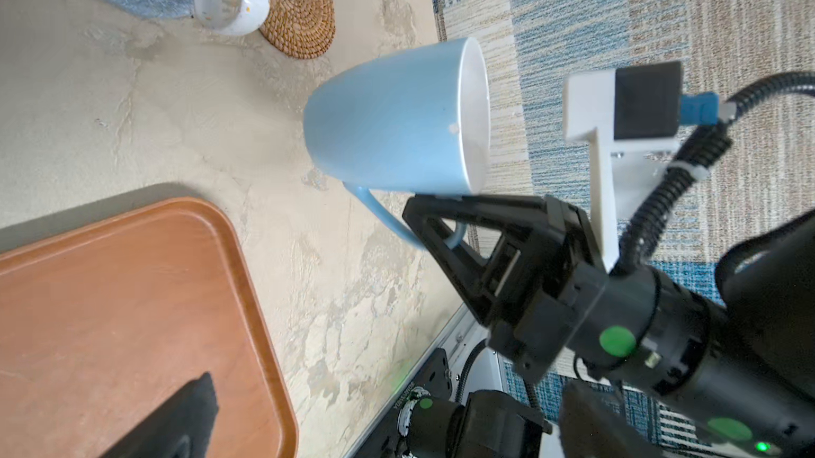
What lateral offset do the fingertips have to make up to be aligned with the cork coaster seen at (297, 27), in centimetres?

For the cork coaster seen at (297, 27): 7.5cm to the left.

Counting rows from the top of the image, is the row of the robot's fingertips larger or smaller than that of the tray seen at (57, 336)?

The row number is larger for the robot's fingertips.

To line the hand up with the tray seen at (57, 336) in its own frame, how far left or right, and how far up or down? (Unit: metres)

To line the gripper up with the tray seen at (57, 336) in its own frame, it should move 0.166m to the left and 0.053m down.

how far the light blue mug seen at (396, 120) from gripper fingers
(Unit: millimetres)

It's 129mm.

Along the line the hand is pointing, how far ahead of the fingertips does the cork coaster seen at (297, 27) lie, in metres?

0.292m.

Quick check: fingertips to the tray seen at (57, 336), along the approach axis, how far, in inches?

Approximately 2.9in.

